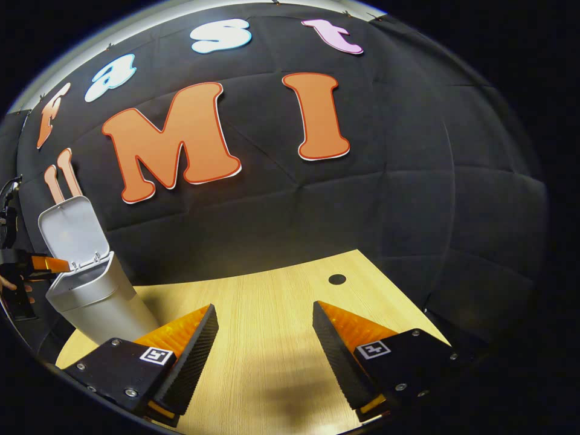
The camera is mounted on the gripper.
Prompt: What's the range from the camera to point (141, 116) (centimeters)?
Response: In this image, the depth of point (141, 116) is roughly 32.0 cm.

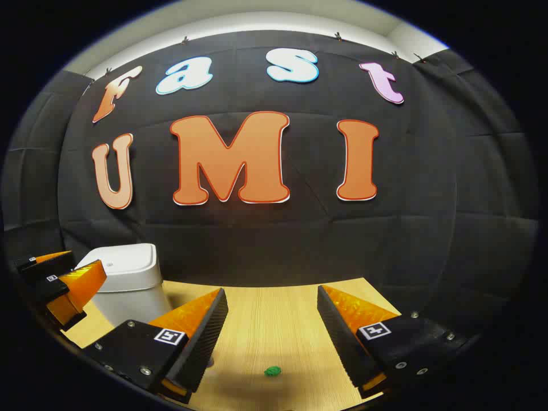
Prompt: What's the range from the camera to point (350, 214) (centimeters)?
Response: In this image, the depth of point (350, 214) is roughly 59.2 cm.

